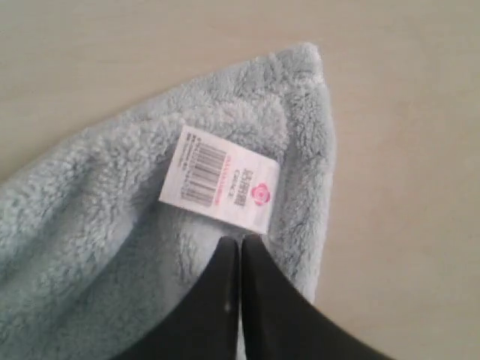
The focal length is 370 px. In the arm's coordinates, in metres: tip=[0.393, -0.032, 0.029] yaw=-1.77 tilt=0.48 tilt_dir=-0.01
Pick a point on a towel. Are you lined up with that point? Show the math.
Towel: at (264, 103)
Where the gripper would land: (243, 250)
Gap right in the picture ≈ 0.008 m
Gap up in the picture ≈ 0.062 m
Picture right, in the arm's axes = (cos(yaw), sin(yaw)) = (cos(-1.77), sin(-1.77)) = (-0.198, -0.980)
Picture up, in the arm's axes = (-sin(yaw), cos(yaw)) = (0.980, -0.198)
Move = gap right × picture right + gap up × picture up = 0.008 × (-0.198, -0.980) + 0.062 × (0.980, -0.198) = (0.059, -0.020) m
Target = tip + move = (0.393, -0.032) + (0.059, -0.020) = (0.452, -0.052) m
Length of the move = √(0.059² + (-0.020)²) = 0.062 m
Lined up (within 0.02 m)? 0.062 ≥ 0.02, so no
